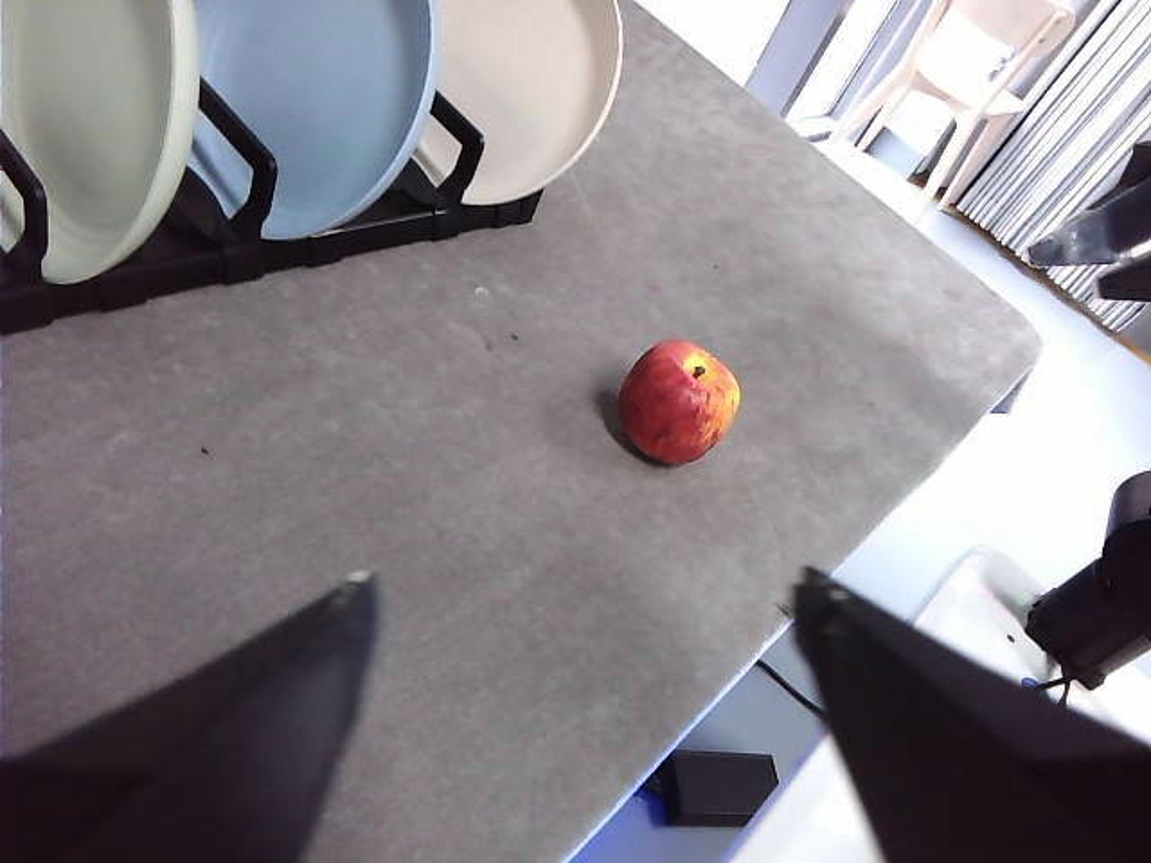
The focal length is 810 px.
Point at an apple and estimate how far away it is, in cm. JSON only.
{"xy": [677, 394], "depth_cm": 48.6}
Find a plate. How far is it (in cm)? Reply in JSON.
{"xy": [330, 80], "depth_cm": 49.5}
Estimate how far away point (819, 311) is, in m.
0.738
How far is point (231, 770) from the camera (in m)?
0.088
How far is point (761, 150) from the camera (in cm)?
92.3
